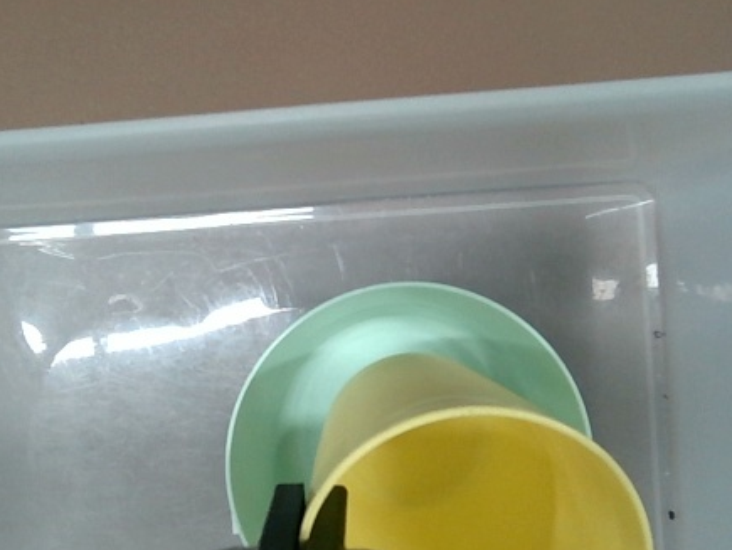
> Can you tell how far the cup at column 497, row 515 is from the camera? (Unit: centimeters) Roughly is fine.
20 cm
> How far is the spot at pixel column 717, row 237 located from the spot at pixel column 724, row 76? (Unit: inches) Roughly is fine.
3 in
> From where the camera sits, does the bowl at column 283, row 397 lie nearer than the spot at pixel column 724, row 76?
No
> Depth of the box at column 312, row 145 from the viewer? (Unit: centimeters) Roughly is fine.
18 cm
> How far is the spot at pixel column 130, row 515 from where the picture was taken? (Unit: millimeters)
253 mm
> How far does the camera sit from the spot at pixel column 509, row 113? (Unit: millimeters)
164 mm
